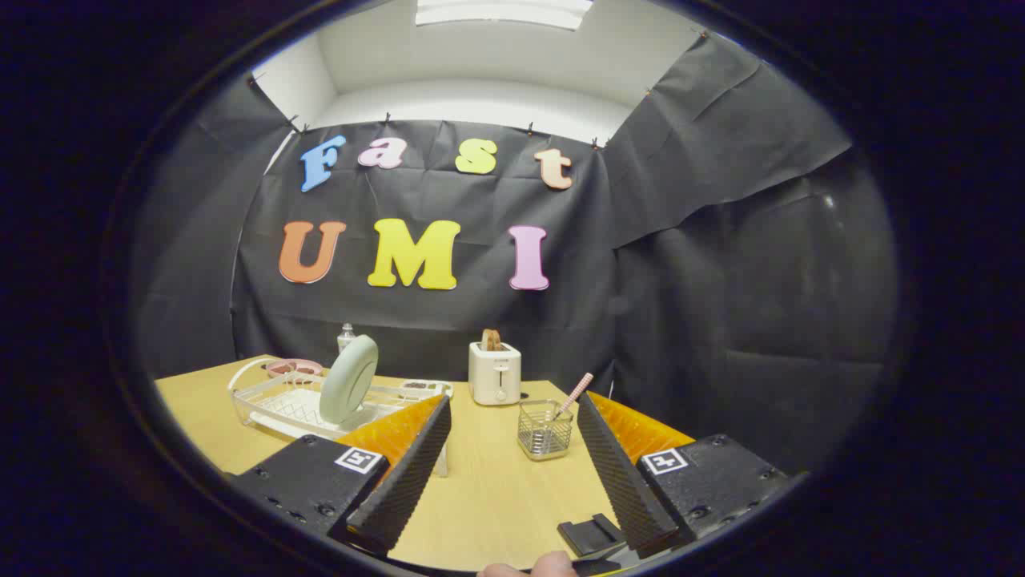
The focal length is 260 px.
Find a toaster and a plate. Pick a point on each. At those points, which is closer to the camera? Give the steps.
Toaster: pixel (495, 373), depth ≈ 62.7 cm
Plate: pixel (349, 378), depth ≈ 29.3 cm
Depths: 29.3 < 62.7
Closer to the camera: plate
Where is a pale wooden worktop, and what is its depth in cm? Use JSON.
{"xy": [488, 482], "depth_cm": 27.0}
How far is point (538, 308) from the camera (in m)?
1.069
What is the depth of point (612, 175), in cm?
114.0
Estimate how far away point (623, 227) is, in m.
1.080
